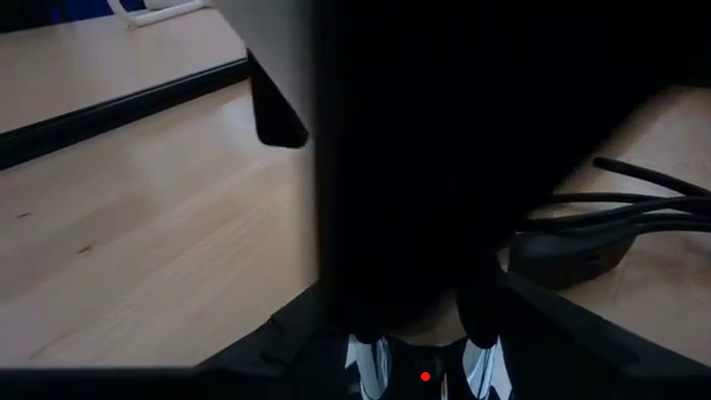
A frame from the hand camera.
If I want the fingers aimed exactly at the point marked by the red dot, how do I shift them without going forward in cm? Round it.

0 cm to the right / 2 cm down.

